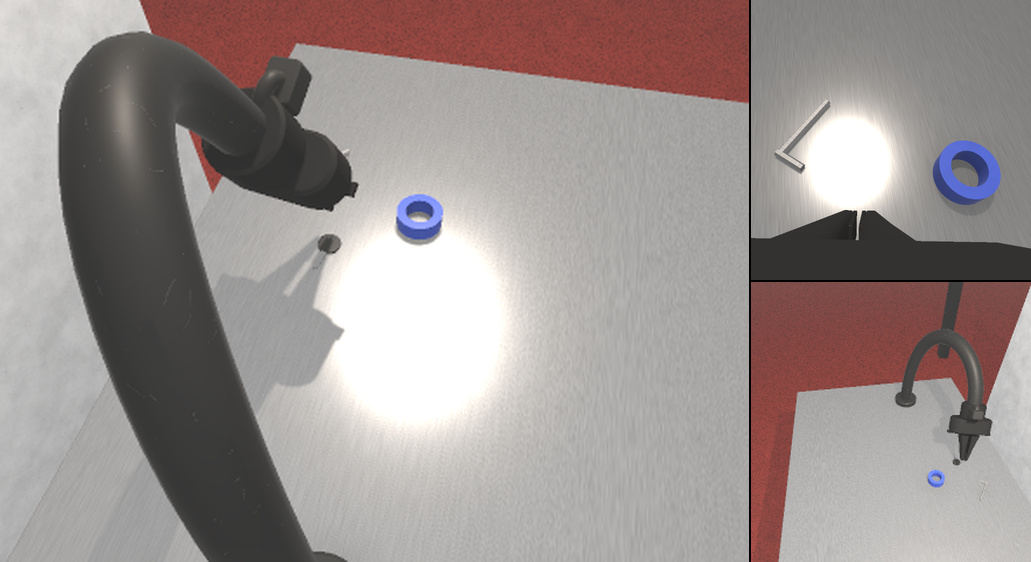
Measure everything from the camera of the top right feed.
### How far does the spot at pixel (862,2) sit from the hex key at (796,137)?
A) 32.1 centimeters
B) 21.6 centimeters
B

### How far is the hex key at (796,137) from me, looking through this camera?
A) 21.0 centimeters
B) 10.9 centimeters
A

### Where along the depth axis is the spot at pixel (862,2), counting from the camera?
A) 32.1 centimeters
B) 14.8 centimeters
A

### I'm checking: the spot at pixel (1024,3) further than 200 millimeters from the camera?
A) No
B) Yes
B

